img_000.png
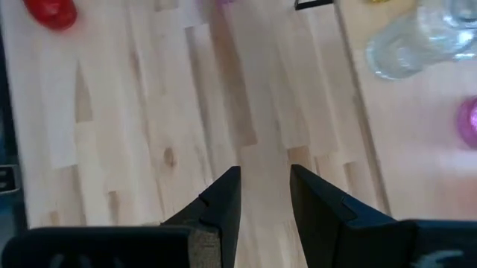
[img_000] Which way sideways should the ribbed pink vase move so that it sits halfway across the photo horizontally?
left
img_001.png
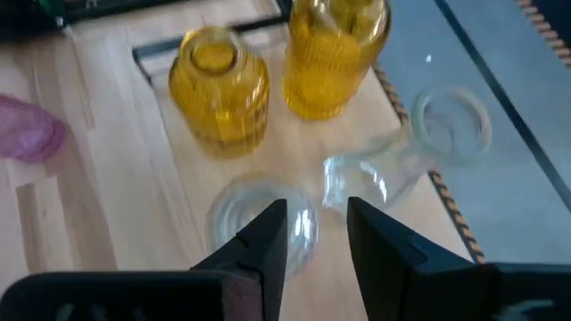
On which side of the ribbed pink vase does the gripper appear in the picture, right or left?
right
